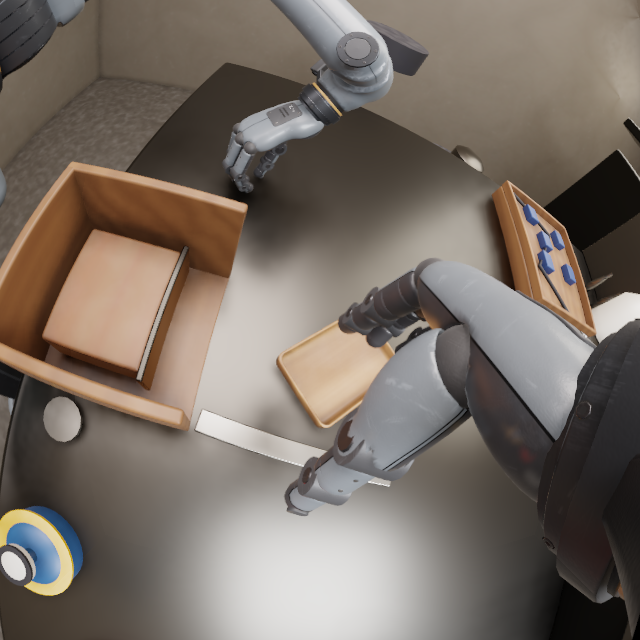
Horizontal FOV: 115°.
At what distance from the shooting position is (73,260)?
283mm

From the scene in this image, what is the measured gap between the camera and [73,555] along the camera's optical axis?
0.182 m

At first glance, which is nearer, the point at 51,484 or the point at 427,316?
the point at 427,316

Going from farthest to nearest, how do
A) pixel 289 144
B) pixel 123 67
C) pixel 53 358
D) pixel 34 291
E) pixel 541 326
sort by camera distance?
1. pixel 123 67
2. pixel 289 144
3. pixel 53 358
4. pixel 34 291
5. pixel 541 326

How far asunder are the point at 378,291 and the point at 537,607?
0.754 metres

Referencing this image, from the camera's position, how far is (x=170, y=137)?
0.434 meters

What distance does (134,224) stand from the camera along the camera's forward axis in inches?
11.70

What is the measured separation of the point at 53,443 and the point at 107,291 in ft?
0.587

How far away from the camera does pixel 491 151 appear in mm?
1842

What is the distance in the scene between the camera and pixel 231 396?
333mm

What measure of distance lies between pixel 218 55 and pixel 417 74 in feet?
4.122

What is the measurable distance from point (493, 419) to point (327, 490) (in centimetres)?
7.9

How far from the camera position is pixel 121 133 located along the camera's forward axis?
1.374 metres

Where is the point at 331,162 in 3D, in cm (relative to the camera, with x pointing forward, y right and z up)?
(53.9, 2.1, 29.1)

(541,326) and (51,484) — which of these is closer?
(541,326)

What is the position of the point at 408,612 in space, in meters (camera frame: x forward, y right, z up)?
(0.291, 0.121, -0.399)

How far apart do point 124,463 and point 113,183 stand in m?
0.281

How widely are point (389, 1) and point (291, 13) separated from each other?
1.666 meters

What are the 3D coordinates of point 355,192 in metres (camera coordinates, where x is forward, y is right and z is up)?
(0.528, 0.063, 0.225)

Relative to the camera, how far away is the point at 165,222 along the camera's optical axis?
292 millimetres

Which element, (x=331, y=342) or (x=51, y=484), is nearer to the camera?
(x=51, y=484)

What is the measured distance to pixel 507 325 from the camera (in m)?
0.068

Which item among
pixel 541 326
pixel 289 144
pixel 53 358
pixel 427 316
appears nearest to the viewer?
pixel 541 326
